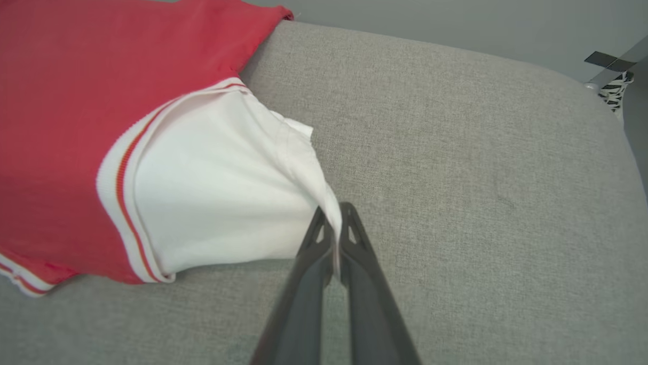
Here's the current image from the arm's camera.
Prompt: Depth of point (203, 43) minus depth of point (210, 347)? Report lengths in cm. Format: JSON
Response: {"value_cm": 5.5}

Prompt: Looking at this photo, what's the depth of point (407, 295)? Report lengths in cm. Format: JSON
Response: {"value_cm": 16.3}

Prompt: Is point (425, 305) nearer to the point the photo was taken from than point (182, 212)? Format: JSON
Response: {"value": false}

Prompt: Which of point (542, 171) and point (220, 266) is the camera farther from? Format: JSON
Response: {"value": "point (542, 171)"}

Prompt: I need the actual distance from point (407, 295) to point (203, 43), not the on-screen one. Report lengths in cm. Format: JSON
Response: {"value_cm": 23.3}

